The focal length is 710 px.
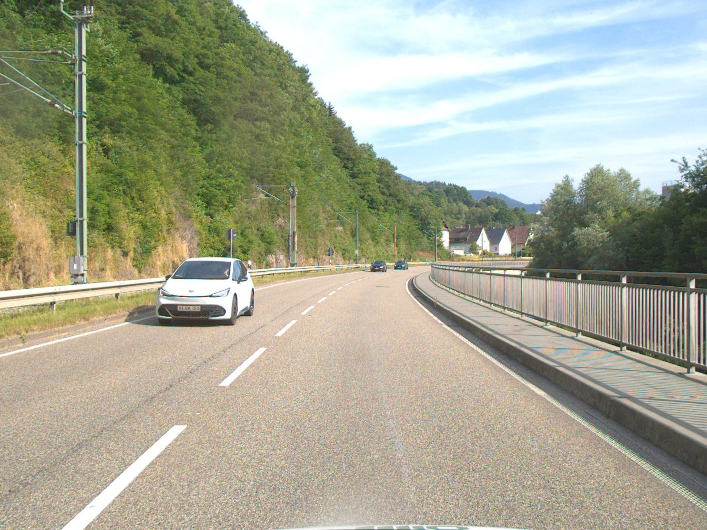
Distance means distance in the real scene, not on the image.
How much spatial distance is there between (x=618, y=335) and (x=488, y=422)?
5.36 m

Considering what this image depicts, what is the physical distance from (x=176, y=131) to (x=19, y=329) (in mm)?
49453

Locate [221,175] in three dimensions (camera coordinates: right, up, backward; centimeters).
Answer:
(-1287, 836, -6995)

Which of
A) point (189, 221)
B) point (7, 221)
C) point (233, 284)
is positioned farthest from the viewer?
point (189, 221)

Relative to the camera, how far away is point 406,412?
24.1 feet

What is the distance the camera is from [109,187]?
4383 centimetres

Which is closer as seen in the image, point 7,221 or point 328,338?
point 328,338

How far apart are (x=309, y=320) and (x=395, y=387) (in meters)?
9.77

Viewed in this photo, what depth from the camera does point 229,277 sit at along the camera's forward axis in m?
18.1

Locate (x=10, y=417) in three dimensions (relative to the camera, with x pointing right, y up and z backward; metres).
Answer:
(-3.26, -1.38, -6.88)

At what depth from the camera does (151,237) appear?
48.3 metres

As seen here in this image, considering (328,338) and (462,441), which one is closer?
(462,441)

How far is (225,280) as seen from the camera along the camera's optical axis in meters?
17.9

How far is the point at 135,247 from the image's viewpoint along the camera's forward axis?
46.2 metres

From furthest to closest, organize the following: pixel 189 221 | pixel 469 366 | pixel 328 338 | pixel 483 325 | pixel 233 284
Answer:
pixel 189 221
pixel 233 284
pixel 483 325
pixel 328 338
pixel 469 366

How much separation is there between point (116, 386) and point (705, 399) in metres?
6.58

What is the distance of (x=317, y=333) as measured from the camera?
50.2 feet

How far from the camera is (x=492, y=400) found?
8.05 m

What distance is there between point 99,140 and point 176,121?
1119cm

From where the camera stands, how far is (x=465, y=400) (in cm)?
795

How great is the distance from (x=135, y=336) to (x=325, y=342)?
12.5ft

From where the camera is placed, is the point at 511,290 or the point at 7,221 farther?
the point at 7,221

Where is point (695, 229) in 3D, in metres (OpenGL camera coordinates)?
(27.04, 2.67, -55.65)
